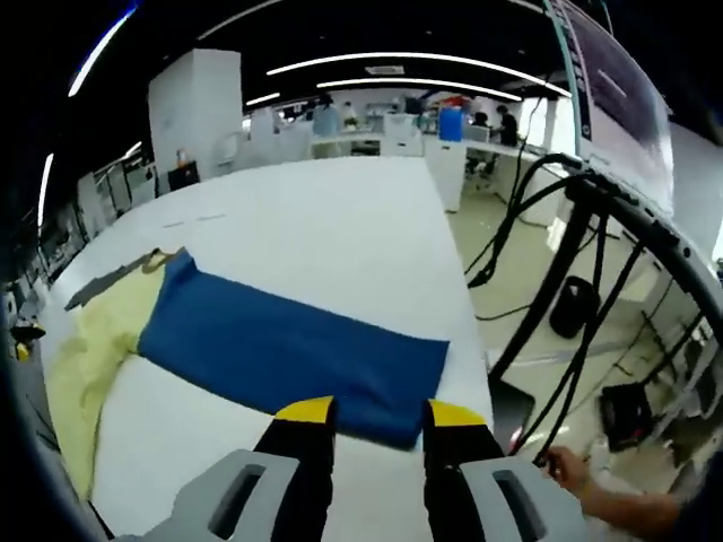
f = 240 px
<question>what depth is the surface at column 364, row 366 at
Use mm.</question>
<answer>around 167 mm</answer>
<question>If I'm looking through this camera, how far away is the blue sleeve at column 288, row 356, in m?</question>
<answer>around 0.174 m</answer>
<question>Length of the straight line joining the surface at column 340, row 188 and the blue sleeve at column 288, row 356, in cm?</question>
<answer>around 44.3 cm</answer>
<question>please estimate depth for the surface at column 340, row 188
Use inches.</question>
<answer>around 20.2 in</answer>
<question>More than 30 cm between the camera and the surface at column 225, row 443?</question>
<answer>no</answer>
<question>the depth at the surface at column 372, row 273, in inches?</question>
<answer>around 10.1 in</answer>
